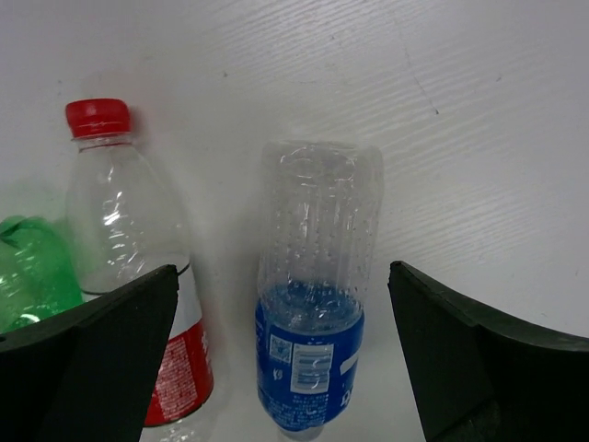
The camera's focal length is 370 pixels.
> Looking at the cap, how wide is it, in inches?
0.8
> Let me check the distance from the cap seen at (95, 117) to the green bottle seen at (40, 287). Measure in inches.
4.2
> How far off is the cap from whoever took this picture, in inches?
7.5
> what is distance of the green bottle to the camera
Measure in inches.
8.3
